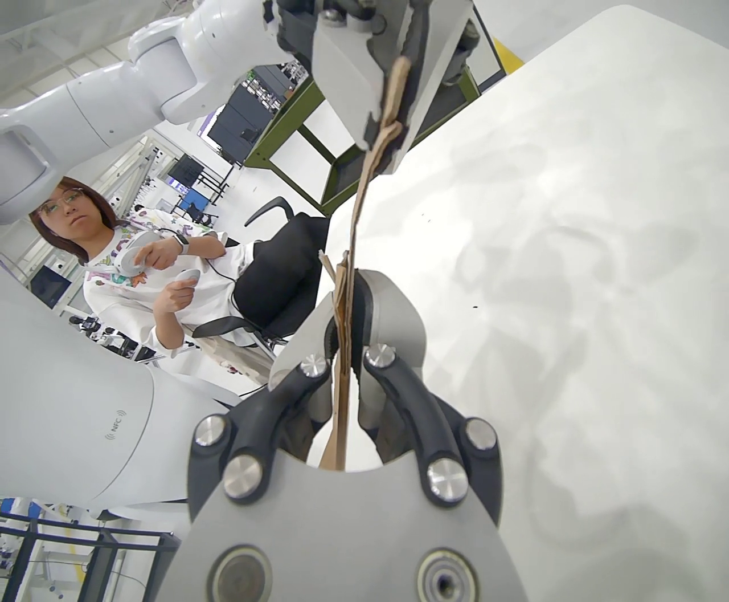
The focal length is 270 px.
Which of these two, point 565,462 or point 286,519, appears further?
point 565,462

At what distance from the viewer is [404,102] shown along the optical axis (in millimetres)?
85

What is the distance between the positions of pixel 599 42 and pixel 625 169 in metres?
0.22

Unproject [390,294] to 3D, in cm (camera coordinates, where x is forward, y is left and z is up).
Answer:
(10.0, -1.1, -0.3)

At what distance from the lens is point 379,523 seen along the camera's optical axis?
0.05m

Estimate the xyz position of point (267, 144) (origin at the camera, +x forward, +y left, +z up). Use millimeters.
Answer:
(831, 288, 440)

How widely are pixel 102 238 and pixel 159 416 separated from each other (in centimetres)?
65.5

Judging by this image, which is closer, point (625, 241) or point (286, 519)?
point (286, 519)

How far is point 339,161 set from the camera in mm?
1081

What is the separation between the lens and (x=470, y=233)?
32.5 cm

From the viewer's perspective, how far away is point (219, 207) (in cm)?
438.4

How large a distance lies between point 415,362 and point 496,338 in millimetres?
198

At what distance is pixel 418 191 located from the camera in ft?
1.41

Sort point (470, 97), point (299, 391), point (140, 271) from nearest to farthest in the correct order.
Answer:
point (299, 391)
point (470, 97)
point (140, 271)

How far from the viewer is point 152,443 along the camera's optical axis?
1.209 ft

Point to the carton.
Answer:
[358,210]

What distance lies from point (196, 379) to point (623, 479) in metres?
0.60

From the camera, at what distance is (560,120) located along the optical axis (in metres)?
0.30
